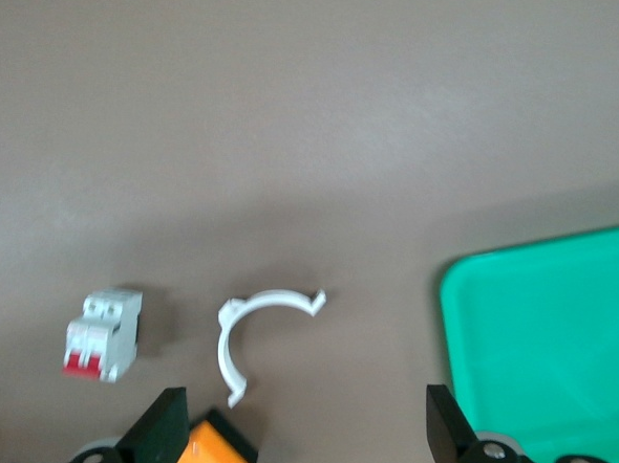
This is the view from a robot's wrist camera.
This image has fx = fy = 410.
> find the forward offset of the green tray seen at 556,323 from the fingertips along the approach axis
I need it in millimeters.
256 millimeters
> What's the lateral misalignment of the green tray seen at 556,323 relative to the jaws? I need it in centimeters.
right 24.8 centimeters
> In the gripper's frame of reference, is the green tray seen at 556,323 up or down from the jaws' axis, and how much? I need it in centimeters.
down 5.2 centimeters
